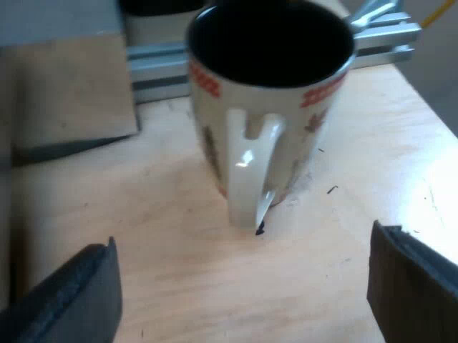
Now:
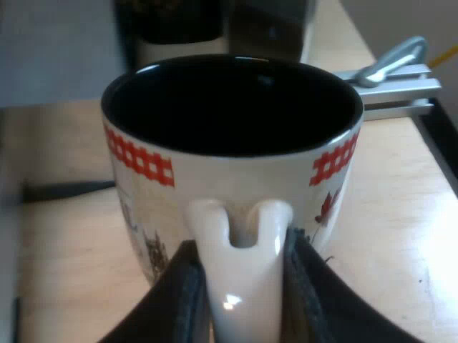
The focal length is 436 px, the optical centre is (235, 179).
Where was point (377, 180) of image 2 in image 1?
[371, 117]
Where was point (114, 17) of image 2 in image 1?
out of view
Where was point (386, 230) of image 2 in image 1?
[385, 157]
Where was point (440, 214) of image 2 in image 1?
[433, 141]
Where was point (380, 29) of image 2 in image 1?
hidden
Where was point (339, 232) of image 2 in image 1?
[341, 162]
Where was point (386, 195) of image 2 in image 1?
[380, 128]
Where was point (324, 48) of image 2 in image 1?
hidden
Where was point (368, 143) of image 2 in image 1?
[358, 86]
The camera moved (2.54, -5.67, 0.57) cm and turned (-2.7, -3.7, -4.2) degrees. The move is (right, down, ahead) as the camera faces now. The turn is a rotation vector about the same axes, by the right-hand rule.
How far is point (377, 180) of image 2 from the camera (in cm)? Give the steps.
In image 1: (371, 117)
Lens distortion: small
Corrected for the turn = (371, 117) rotated by (2.7, 3.7, 4.2) degrees = (409, 106)
Shift in y = 106 - 180 = -74 px
Pixels from centre = 106 - 179 = -73 px
Depth = (focal length * move down - pixels from centre * move ahead) / shift = (436 * (-5.67) - (-73) * 0.57) / (-74) = (-2472.12 - (-41.61)) / (-74) = -2430.51 / (-74) = 32.8 cm
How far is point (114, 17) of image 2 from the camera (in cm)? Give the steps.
In image 1: out of view, so can't triangulate
Depth by eye ~ 29.5 cm
